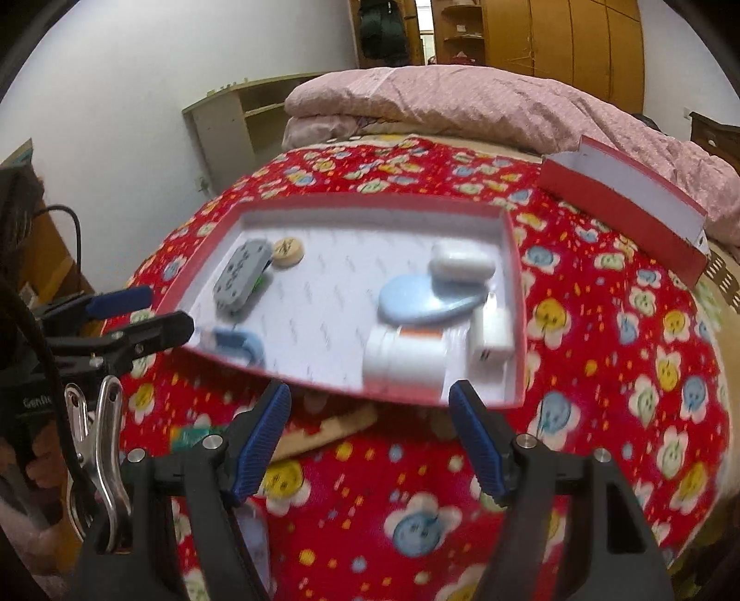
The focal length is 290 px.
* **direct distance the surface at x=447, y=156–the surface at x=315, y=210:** 28.8 centimetres.
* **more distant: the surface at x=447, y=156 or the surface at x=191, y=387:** The surface at x=447, y=156.
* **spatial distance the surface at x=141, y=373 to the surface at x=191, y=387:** 8.0 centimetres.
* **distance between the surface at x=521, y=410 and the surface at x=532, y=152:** 63.8 centimetres.
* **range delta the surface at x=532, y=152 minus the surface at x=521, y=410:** 36.4 centimetres.
